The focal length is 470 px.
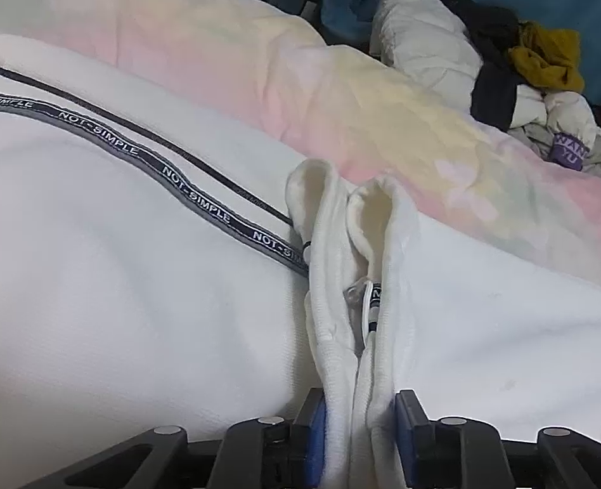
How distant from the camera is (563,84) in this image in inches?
41.17

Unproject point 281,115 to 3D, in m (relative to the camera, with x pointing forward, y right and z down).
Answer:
(0.382, -0.017, -0.106)

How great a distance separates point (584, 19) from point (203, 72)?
4.920 ft

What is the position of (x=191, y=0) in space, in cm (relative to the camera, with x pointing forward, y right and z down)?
(41.7, -11.4, -23.9)

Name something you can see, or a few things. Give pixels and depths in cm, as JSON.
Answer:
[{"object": "pastel quilt", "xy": [484, 176], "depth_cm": 48.7}]

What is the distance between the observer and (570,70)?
1.063 meters

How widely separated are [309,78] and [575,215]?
13.96 inches

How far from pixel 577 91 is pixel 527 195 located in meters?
0.796

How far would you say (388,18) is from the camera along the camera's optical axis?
109.0 cm

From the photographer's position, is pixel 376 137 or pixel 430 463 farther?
pixel 376 137

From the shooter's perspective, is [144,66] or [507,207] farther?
[507,207]

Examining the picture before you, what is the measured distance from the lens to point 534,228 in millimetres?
465

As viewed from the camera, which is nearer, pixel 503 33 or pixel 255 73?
pixel 255 73

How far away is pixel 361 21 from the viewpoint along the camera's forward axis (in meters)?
1.395

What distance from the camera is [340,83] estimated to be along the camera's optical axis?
1.491ft

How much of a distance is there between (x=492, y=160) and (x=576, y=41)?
997mm

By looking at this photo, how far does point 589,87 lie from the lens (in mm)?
1408

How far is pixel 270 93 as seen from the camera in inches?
15.40
